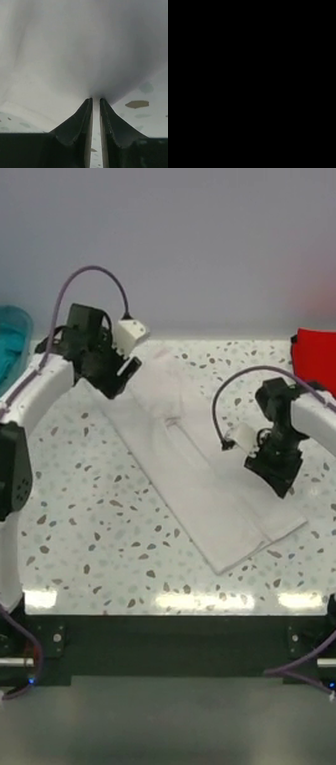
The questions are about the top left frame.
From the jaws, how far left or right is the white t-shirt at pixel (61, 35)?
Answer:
Left 2.1 centimetres.
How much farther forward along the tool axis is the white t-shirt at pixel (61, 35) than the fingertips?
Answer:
1.2 centimetres.
